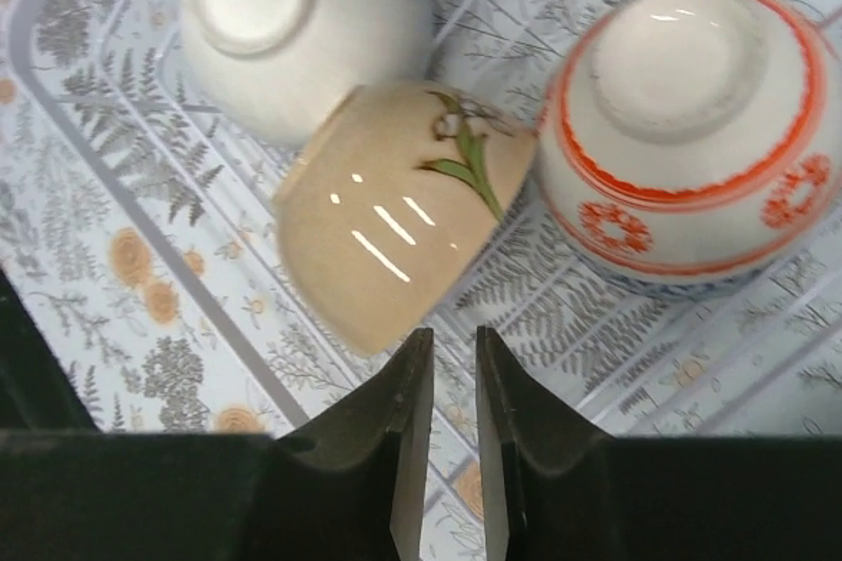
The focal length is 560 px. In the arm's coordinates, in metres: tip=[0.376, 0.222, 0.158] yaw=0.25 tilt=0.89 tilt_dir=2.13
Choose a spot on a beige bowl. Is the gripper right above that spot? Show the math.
Beige bowl: pixel (394, 233)
Where the gripper would land: (558, 296)
Gap right in the image: about -0.030 m
Gap up in the image: about 0.028 m
Image right, in the arm's axes = (cos(yaw), sin(yaw)) = (cos(0.25), sin(0.25)) = (0.969, 0.247)
Image up, in the arm's axes = (-sin(yaw), cos(yaw)) = (-0.247, 0.969)
Move = gap right * image right + gap up * image up = -0.030 * (0.969, 0.247) + 0.028 * (-0.247, 0.969) = (-0.036, 0.020) m
Goal = tip + move = (0.376, 0.222) + (-0.036, 0.020) = (0.340, 0.242) m
Length of the move = sqrt((-0.036)^2 + 0.020^2) = 0.041 m
Lined up (within 0.02 m)? 0.041 >= 0.02, so no
